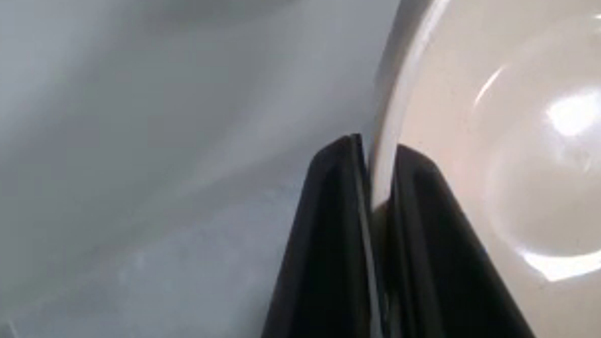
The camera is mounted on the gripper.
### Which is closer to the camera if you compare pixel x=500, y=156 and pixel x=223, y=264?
Pixel x=500, y=156.

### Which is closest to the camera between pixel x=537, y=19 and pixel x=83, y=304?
Pixel x=537, y=19, it seems.

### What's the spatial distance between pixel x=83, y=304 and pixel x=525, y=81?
About 27.4 inches apart.

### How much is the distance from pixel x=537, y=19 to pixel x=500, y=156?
Around 1.3 inches.

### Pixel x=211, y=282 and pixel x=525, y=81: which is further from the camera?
I think pixel x=211, y=282.

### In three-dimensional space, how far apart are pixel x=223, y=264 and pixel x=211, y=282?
Around 1.0 inches.

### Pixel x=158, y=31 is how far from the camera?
10.3 inches or so.

